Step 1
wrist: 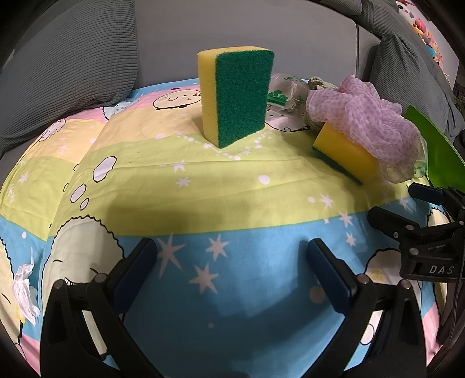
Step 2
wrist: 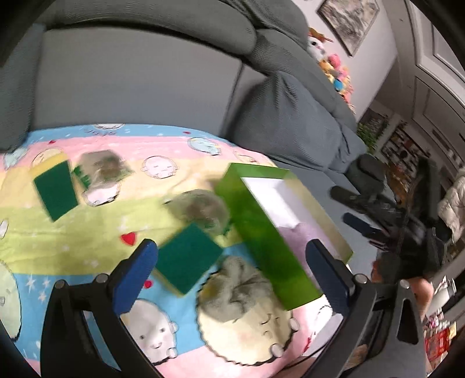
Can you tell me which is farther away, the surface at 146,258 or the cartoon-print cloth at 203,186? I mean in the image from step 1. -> Of the surface at 146,258 and the cartoon-print cloth at 203,186, the one farther from the camera is the cartoon-print cloth at 203,186.
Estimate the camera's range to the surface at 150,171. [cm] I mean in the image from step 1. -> The range from the camera to the surface at 150,171 is 14.0 centimeters.
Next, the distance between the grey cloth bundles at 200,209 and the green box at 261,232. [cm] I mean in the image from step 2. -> The grey cloth bundles at 200,209 and the green box at 261,232 sit about 9.9 centimeters from each other.
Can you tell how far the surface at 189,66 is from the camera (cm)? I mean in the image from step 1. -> The surface at 189,66 lies at roughly 38.6 centimeters from the camera.
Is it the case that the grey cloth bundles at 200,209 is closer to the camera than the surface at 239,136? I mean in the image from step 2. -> Yes.
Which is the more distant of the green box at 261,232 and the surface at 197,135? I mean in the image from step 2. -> Depth comparison of the green box at 261,232 and the surface at 197,135: the farther is the surface at 197,135.
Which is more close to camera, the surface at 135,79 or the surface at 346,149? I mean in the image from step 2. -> Out of the surface at 135,79 and the surface at 346,149, closest to the camera is the surface at 135,79.
